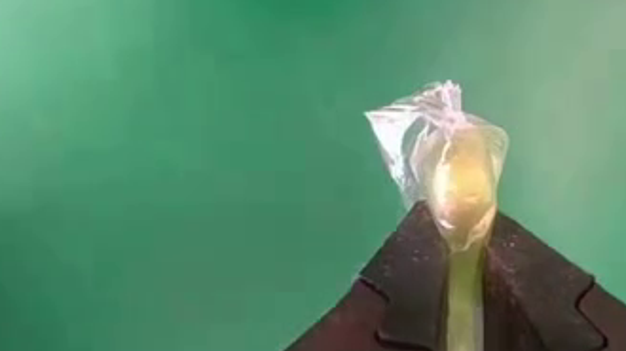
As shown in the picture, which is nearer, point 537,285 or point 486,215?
point 537,285

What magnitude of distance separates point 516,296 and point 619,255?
0.632ft

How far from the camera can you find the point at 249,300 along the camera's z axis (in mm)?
255

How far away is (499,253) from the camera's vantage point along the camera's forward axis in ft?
0.27

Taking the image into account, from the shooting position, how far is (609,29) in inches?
9.14

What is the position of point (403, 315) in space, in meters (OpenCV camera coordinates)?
(0.010, 0.015, 0.067)

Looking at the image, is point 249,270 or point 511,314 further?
point 249,270

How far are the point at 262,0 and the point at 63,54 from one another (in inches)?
3.27

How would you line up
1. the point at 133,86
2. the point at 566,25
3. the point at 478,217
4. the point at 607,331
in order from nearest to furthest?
the point at 607,331 < the point at 478,217 < the point at 566,25 < the point at 133,86

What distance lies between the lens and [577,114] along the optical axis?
0.23m

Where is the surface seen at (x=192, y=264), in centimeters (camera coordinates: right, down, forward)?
(-4.6, 3.5, 25.7)

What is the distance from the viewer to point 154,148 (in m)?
0.26

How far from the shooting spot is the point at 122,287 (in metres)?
0.26

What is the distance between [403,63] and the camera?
0.24m

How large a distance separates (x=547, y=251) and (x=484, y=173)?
0.02 m

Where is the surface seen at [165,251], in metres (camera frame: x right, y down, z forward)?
(-0.057, 0.030, 0.258)

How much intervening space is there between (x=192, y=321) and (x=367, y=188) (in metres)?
0.09

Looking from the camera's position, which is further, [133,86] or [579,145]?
[133,86]

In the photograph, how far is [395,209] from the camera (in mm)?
246

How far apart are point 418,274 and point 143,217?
19.8 centimetres

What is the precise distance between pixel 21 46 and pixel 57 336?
117mm

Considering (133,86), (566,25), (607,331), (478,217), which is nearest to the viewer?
(607,331)

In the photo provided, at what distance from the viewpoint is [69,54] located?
26.1 cm
